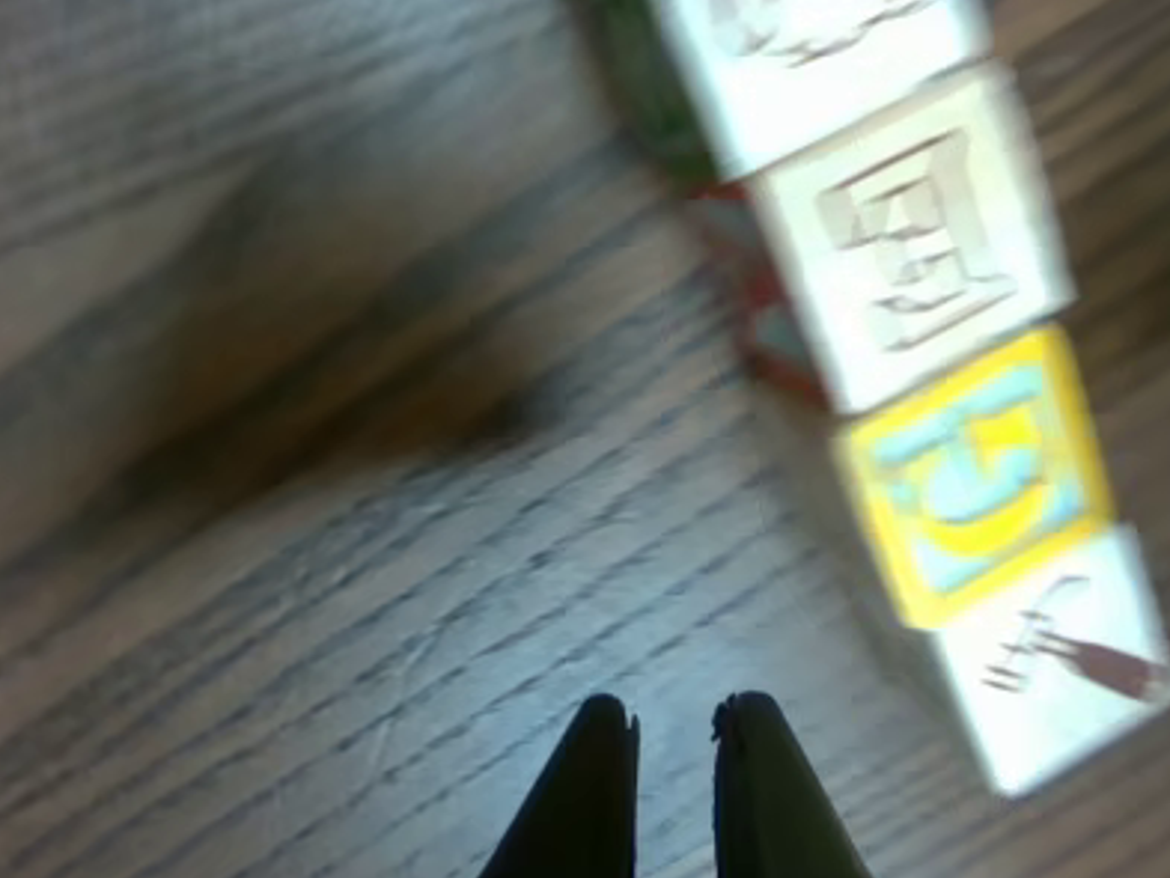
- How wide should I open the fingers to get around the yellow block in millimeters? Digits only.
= 31
